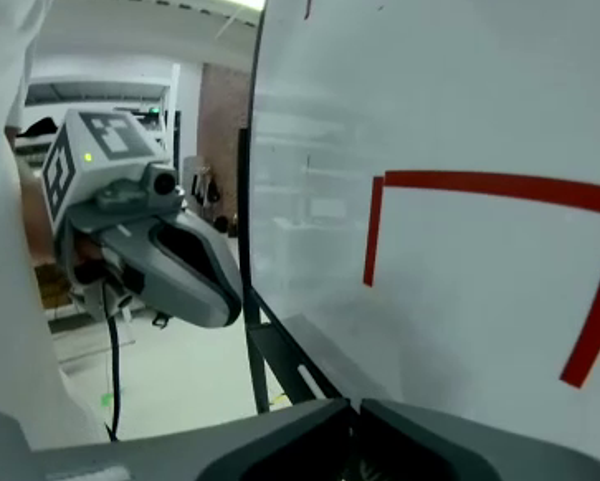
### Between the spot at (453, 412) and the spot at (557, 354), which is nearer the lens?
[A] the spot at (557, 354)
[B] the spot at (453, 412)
A

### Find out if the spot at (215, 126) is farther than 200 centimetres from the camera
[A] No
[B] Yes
B

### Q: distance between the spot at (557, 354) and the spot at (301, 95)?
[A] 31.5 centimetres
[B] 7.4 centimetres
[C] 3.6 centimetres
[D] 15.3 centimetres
A

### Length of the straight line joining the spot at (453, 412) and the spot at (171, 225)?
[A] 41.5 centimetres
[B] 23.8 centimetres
B

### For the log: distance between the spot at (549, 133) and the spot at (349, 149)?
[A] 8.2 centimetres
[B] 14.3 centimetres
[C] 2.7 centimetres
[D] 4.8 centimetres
B

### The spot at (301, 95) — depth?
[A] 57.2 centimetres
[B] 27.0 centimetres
B

